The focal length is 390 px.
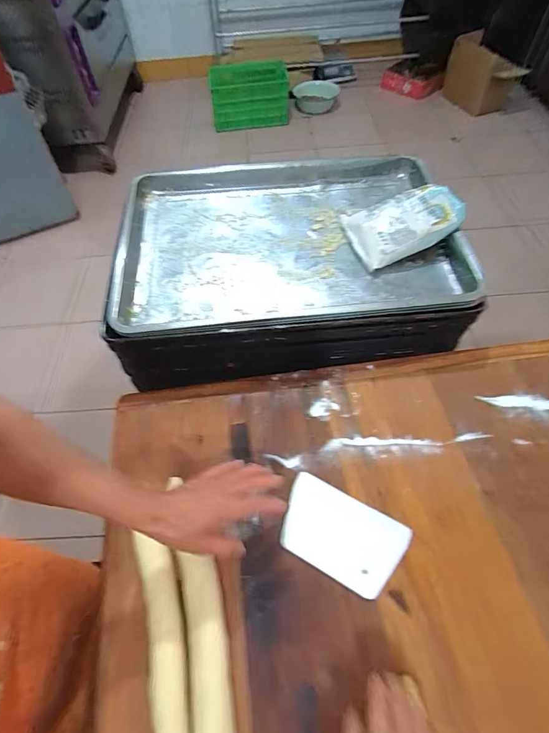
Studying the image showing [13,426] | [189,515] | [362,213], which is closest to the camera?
[13,426]

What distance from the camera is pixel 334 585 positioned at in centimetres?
49.2

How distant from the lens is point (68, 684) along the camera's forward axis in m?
0.567

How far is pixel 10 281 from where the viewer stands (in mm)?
1900

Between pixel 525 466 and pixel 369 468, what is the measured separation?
8.33 inches

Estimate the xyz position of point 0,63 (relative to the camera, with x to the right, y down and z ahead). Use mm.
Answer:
(-1091, -1208, 1378)

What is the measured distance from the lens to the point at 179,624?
1.501 ft

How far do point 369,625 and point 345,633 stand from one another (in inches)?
1.14

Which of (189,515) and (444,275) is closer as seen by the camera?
(189,515)

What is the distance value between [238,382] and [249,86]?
242.9 cm

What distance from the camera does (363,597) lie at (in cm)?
48.5

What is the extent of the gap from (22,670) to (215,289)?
569mm

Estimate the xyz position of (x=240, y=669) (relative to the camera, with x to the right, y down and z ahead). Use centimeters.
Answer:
(-4.1, 33.9, 46.7)

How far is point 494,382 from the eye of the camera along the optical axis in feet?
2.082

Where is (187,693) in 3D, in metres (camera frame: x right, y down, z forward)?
(-0.093, 0.339, 0.432)

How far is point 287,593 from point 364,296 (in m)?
0.443

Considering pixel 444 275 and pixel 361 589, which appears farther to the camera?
pixel 444 275

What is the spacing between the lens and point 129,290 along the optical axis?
26.09 inches

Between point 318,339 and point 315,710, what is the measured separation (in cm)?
44.1

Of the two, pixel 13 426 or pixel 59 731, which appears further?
pixel 59 731

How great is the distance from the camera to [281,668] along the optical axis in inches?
18.18

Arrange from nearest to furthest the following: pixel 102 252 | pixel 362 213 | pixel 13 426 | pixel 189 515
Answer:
1. pixel 13 426
2. pixel 189 515
3. pixel 362 213
4. pixel 102 252

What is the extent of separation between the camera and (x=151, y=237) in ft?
2.389
